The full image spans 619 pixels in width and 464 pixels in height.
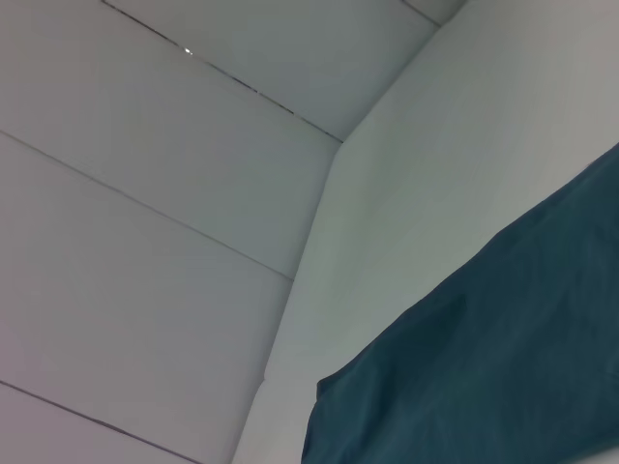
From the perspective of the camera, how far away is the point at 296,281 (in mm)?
1125

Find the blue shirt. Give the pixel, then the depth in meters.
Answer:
[485, 378], 0.444 meters

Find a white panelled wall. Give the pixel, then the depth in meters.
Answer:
(154, 194), 1.099 meters

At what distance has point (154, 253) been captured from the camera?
41.52 inches

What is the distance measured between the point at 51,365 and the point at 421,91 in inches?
28.80

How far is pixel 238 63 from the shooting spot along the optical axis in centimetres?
122.8

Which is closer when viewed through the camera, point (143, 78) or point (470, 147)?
point (470, 147)

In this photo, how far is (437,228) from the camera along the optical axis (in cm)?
65.6

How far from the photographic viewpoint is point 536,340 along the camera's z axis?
1.353 ft

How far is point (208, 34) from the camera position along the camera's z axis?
3.885ft

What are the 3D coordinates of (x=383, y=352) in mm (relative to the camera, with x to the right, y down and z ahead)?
(71, 124, 615)

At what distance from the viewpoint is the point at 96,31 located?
3.838 feet

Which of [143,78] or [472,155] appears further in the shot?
[143,78]

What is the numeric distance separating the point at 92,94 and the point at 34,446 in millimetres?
630

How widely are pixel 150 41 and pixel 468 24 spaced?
0.651 meters

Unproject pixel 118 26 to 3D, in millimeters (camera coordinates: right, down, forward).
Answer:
(-398, -420, 1193)

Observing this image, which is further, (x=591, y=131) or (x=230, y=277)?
(x=230, y=277)

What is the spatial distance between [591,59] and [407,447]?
1.249 feet

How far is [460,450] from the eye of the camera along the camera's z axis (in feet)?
1.408
